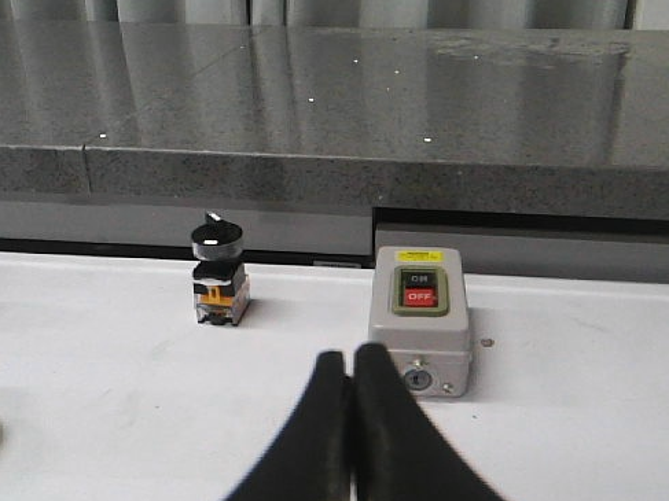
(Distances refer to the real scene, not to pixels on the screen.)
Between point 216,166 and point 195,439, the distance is 0.214 meters.
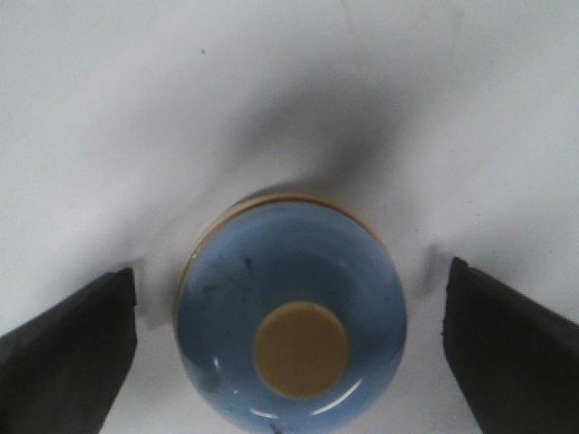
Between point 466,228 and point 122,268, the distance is 0.104 meters.
